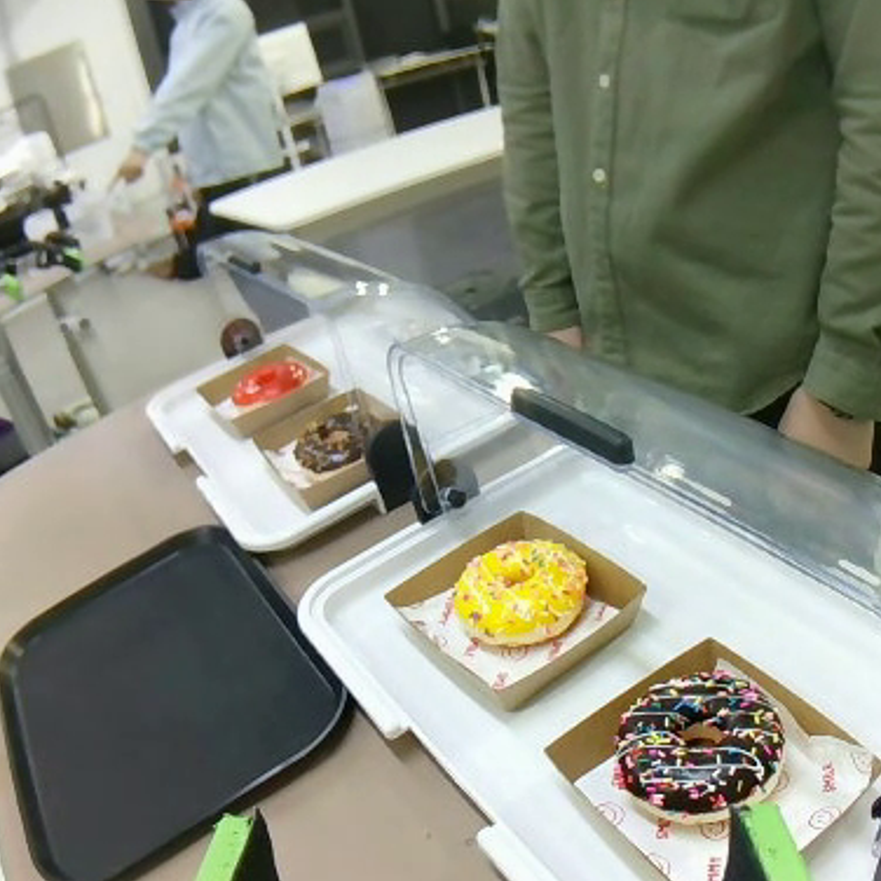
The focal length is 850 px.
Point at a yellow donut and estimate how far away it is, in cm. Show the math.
Position in the image: (518, 591)
Opposite edges: (455, 592), (584, 592)
Apparent size = 584 - 455 = 129 px
True size: about 9.1 cm
Distance = focal length * true size / apparent size = 850 * 9.1 / 129 = 60.0 cm
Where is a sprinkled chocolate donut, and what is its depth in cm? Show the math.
Position in the image: (701, 741)
Opposite edges: (617, 746), (781, 746)
Apparent size = 781 - 617 = 164 px
True size: about 8.8 cm
Distance = focal length * true size / apparent size = 850 * 8.8 / 164 = 45.6 cm
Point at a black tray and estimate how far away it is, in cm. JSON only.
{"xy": [165, 690], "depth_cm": 60.8}
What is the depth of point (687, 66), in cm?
57.6
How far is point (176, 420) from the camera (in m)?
0.970
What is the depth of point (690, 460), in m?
0.397
